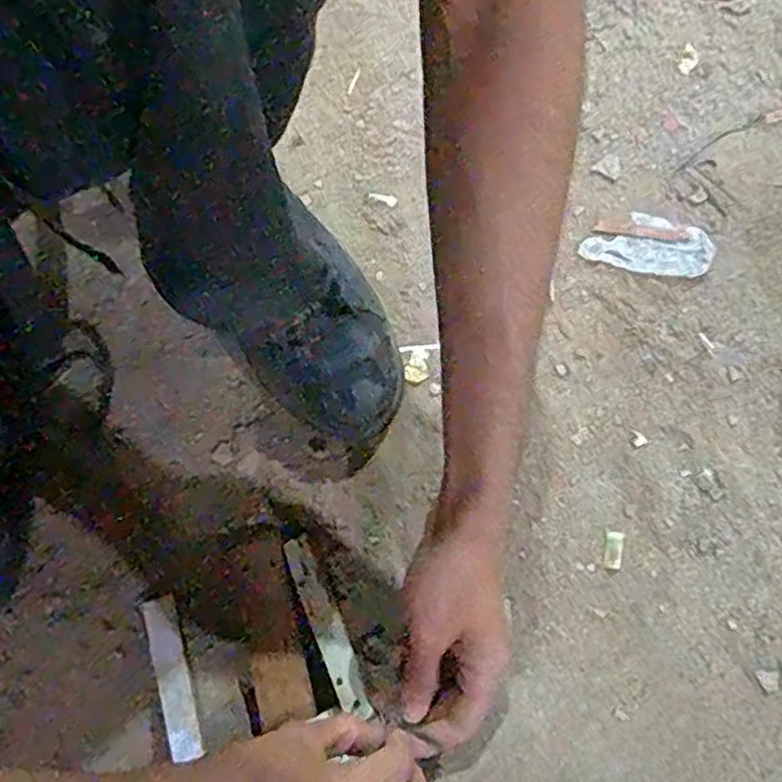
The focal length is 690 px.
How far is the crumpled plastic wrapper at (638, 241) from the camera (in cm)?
55.5
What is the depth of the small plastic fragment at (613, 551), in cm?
47.5
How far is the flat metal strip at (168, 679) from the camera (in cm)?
43.9
